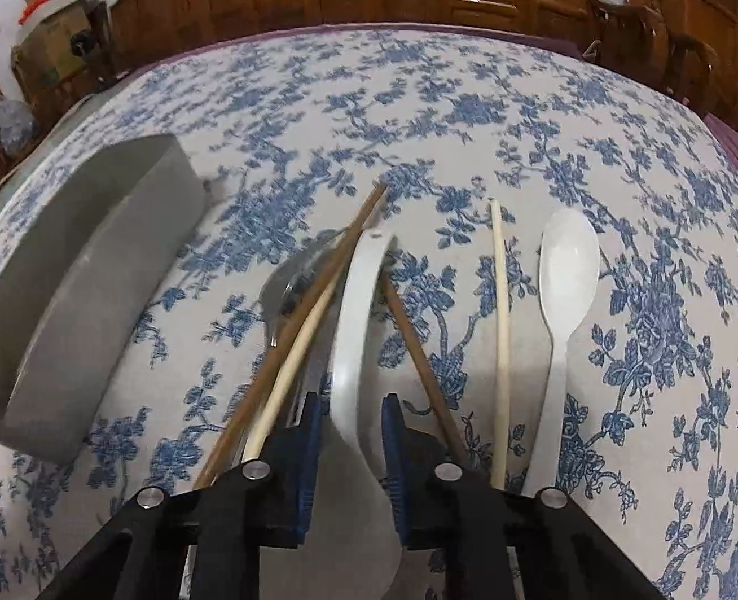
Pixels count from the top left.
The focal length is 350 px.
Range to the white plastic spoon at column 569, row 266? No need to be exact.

14 cm

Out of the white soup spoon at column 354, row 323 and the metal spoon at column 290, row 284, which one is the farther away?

the metal spoon

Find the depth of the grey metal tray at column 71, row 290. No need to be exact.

12 cm

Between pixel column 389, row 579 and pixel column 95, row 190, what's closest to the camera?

pixel column 389, row 579

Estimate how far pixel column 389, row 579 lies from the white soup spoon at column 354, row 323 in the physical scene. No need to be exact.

10 cm

